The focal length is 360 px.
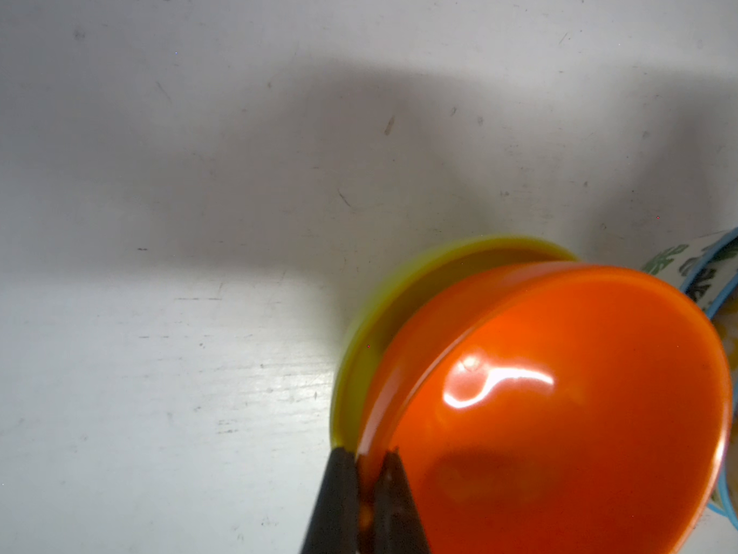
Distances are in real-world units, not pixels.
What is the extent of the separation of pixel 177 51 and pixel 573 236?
18.9 cm

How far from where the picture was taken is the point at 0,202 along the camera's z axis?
12.7 centimetres

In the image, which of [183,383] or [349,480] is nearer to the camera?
[349,480]

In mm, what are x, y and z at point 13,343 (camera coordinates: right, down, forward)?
(-134, 23, 138)

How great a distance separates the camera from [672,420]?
11.4cm

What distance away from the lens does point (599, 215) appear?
183 mm

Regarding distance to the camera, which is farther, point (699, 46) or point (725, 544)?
point (725, 544)

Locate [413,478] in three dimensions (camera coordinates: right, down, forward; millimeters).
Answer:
(16, 67, 133)

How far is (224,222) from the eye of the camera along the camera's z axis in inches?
5.70

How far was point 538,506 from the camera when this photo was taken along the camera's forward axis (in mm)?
136

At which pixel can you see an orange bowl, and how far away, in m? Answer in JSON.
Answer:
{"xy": [546, 420], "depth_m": 0.139}

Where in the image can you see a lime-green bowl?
(360, 349)

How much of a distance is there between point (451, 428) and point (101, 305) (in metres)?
0.143

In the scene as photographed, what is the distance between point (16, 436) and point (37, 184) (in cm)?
9.3

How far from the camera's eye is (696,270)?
5.44 inches

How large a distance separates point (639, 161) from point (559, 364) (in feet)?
0.389

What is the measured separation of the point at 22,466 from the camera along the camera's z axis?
0.149m

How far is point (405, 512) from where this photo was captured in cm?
7.4

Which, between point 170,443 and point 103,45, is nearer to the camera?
point 103,45
